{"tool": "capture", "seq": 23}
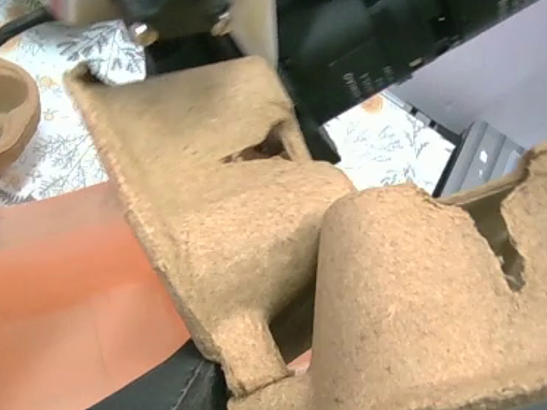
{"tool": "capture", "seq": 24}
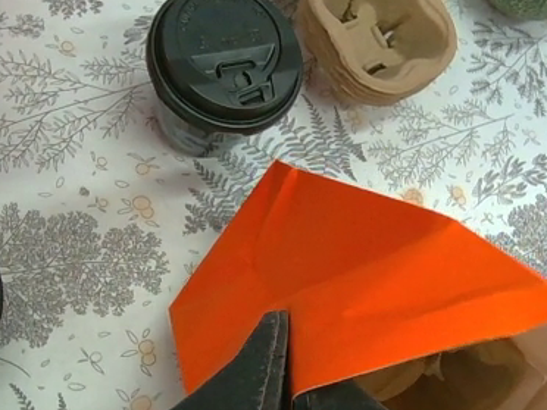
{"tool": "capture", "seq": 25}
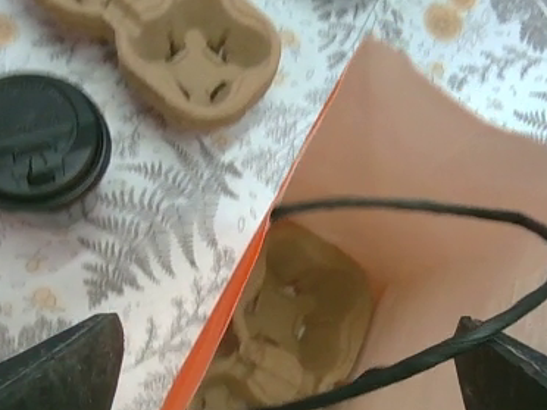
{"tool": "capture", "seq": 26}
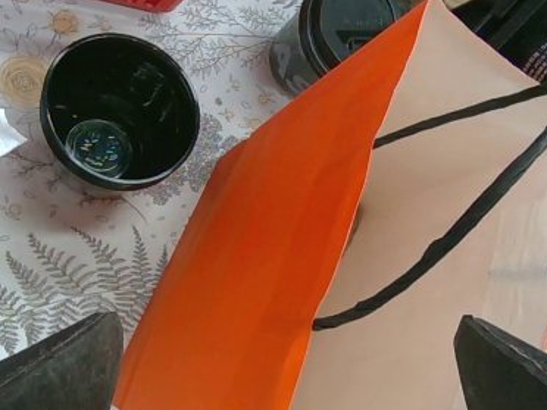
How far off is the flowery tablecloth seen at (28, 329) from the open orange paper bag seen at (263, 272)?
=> approx 22.2 cm
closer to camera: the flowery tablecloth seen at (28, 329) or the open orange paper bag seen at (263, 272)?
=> The open orange paper bag, by the look of it.
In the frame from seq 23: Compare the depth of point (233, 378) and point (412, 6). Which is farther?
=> The more distant is point (412, 6).
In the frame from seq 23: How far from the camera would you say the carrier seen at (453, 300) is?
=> It's roughly 8.9 cm from the lens.
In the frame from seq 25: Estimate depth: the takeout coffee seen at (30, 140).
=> It's 34.6 cm away.
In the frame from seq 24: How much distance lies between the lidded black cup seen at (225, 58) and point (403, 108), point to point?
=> I get 20.5 cm.
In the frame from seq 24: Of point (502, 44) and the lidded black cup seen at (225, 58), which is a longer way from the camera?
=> That's point (502, 44).
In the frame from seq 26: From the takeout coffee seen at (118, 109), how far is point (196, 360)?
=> That's roughly 21.0 cm.
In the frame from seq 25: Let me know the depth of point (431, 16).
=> Around 56.2 cm.
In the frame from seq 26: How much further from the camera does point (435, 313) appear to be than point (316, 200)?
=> Just about 7.5 cm.
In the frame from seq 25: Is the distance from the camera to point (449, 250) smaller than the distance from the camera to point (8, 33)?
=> yes
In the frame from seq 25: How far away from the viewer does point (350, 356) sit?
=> It's 40.3 cm away.
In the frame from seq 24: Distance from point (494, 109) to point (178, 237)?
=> roughly 30.6 cm
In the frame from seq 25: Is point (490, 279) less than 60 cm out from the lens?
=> yes
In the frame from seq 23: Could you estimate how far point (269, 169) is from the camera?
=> Close to 13.3 cm.
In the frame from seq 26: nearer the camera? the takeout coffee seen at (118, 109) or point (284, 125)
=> Point (284, 125) is nearer the lens.
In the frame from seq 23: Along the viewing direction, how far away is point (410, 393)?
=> About 7.9 cm.
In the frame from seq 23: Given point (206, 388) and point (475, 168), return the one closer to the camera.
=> I'd say point (206, 388).
